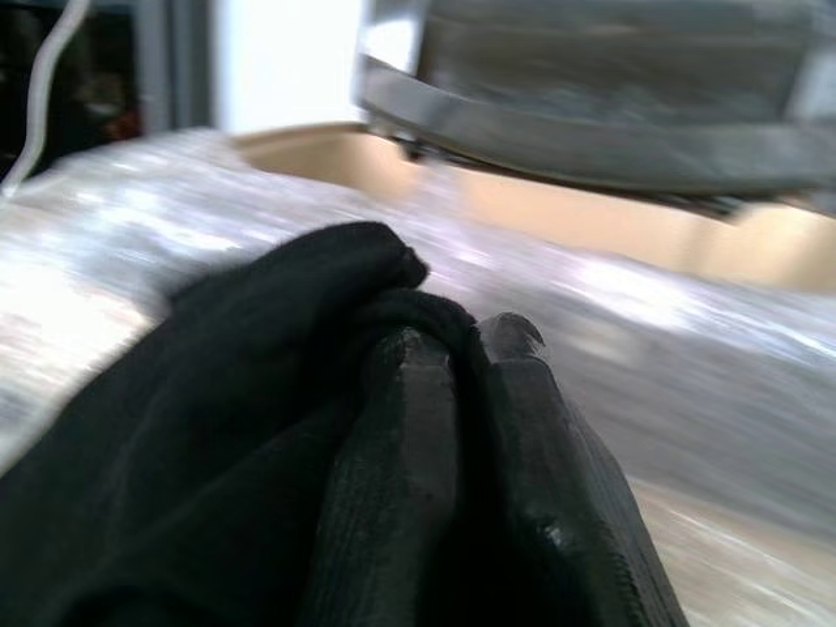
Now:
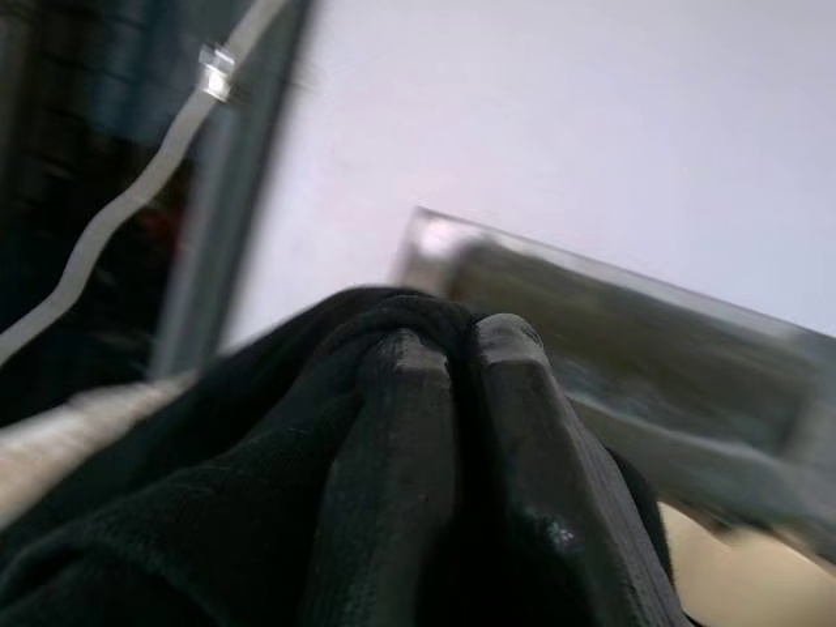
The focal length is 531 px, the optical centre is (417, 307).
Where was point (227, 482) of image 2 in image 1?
on the gripper
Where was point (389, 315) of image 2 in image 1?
on the gripper
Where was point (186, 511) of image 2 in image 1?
on the gripper
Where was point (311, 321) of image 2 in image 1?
on the gripper
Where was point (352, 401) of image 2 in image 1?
on the gripper
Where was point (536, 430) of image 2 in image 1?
on the gripper
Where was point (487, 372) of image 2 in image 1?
on the gripper
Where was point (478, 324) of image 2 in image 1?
on the gripper
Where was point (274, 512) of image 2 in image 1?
on the gripper
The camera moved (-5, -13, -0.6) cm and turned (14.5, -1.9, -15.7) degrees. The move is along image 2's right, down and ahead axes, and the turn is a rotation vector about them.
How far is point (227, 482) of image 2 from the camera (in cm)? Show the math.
In image 1: it moves with the camera, so can't triangulate
Depth by eye ≈ 6.1 cm
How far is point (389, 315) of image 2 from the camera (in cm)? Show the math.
In image 1: it moves with the camera, so can't triangulate
Depth by eye ≈ 9.7 cm
